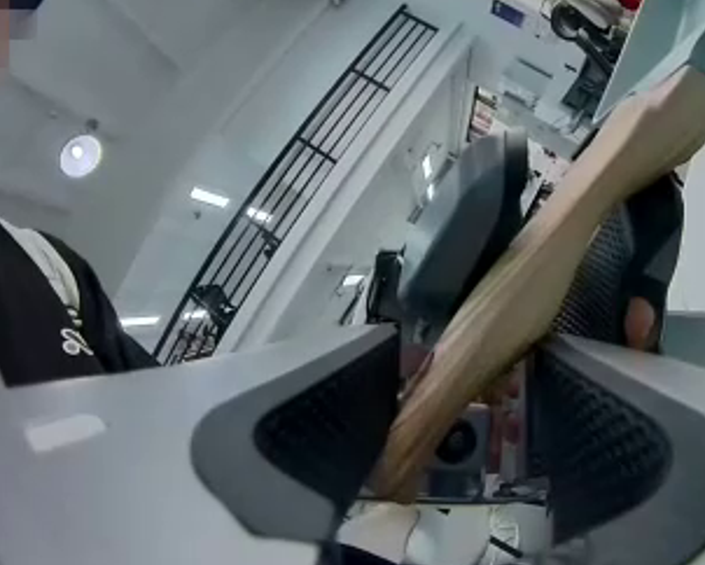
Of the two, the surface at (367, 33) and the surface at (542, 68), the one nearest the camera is the surface at (542, 68).
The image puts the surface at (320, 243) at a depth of 15.7 ft.
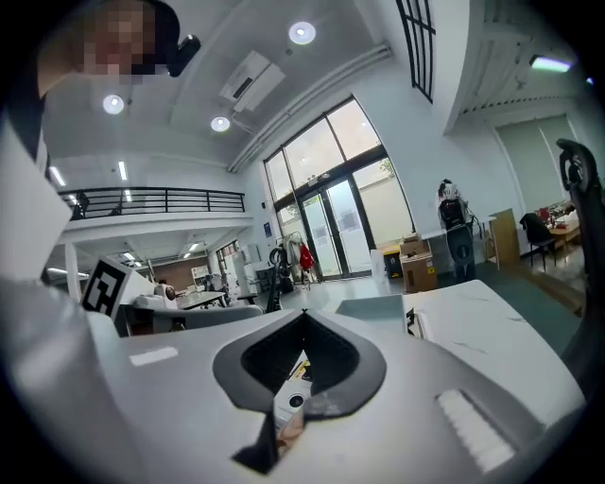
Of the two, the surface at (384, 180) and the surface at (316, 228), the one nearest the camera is the surface at (384, 180).
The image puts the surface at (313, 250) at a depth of 12.9 ft.
